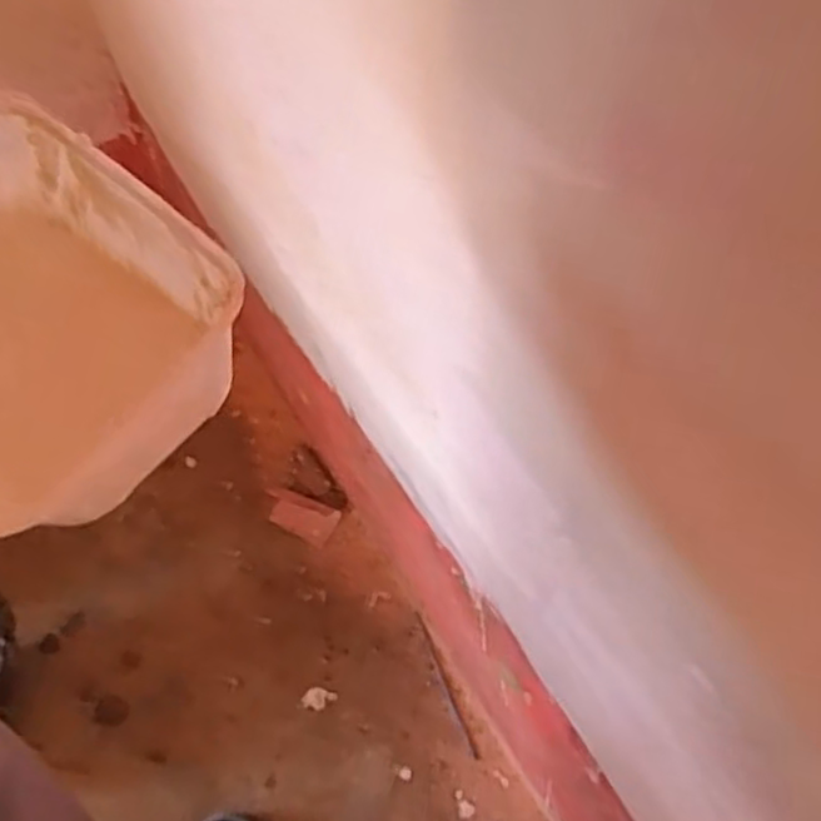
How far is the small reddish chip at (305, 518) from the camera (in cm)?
138.8
